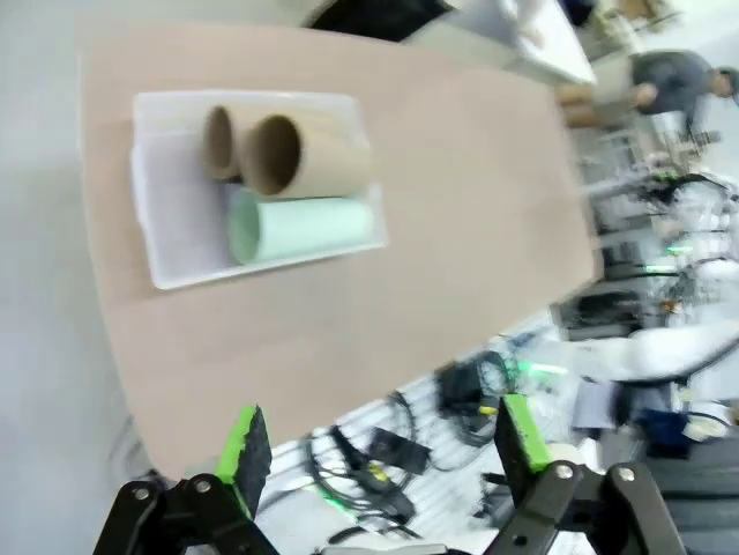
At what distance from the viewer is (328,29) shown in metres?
1.178

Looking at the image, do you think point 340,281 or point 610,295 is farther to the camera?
point 610,295

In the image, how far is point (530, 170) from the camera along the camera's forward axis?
1.134 meters

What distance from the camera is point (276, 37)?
1.960ft

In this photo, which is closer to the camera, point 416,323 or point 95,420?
point 416,323

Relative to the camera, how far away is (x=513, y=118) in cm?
113.5

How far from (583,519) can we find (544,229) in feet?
3.817

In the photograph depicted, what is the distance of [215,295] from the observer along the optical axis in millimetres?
485

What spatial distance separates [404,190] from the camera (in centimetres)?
74.5

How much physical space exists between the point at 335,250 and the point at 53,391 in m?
1.018

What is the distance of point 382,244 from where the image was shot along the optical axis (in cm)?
68.0

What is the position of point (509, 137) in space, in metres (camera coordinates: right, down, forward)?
(0.423, -0.423, 1.086)

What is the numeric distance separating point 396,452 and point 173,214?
0.609m

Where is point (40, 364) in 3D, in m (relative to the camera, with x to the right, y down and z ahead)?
(-0.913, 0.223, 0.938)

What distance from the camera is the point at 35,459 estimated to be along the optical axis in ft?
2.835

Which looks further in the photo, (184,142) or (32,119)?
(32,119)

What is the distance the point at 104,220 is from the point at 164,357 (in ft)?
0.558
